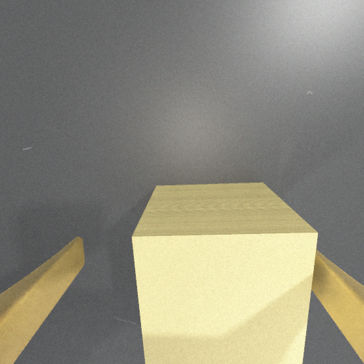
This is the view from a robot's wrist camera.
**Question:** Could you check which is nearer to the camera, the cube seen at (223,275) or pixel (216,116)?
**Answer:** The cube seen at (223,275).

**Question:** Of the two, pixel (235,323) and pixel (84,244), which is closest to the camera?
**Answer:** Pixel (235,323).

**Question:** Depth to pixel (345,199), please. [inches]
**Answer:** Around 5 inches.

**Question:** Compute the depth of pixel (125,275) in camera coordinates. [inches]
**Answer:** Around 6 inches.

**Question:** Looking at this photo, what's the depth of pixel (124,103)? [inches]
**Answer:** Around 5 inches.

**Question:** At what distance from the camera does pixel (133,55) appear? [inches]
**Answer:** Around 5 inches.

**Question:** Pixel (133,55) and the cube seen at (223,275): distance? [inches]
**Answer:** Around 4 inches.

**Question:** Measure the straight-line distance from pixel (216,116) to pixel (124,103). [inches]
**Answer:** Around 2 inches.

